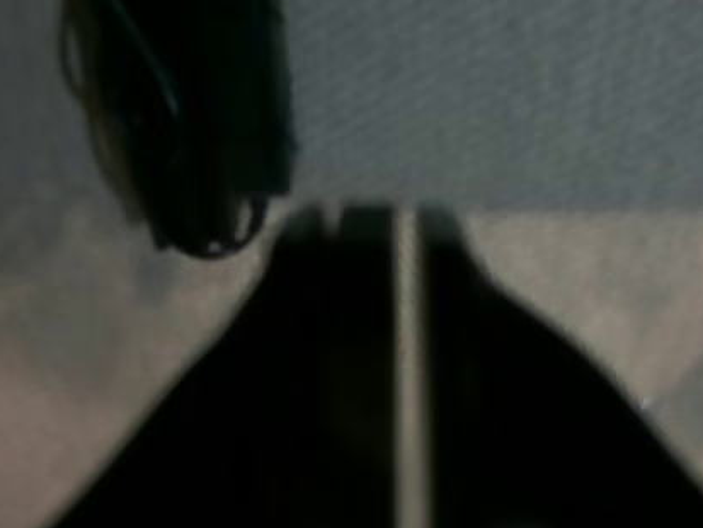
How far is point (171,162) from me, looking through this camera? 60.6 centimetres, roughly.
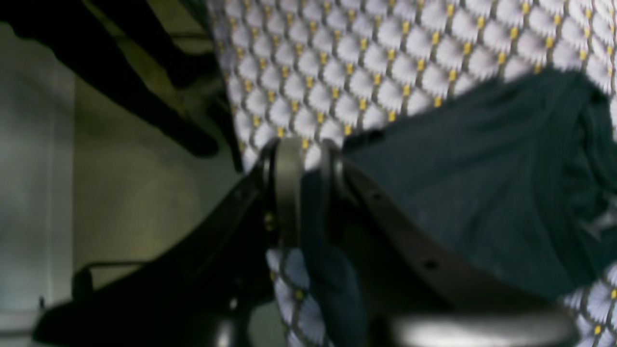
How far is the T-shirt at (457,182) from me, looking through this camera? 21.0 centimetres, roughly.
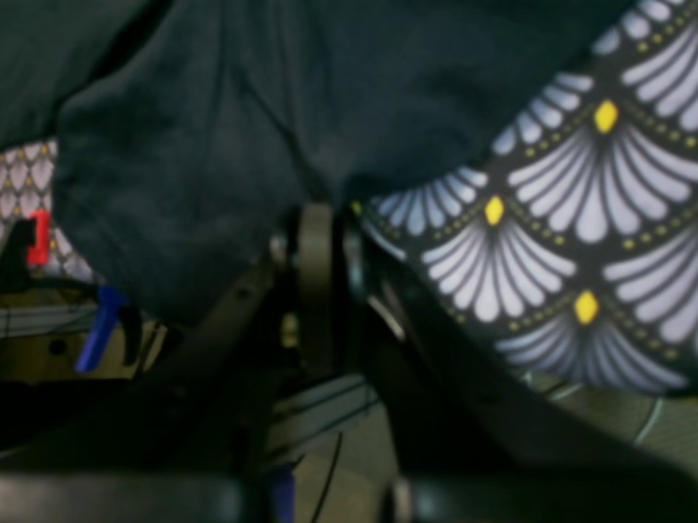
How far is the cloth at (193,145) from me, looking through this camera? 14.4 centimetres, roughly.
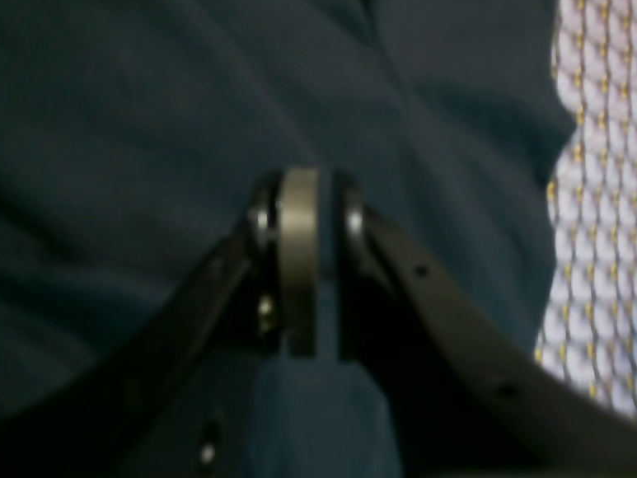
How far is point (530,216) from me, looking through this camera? 27.0 centimetres, roughly.
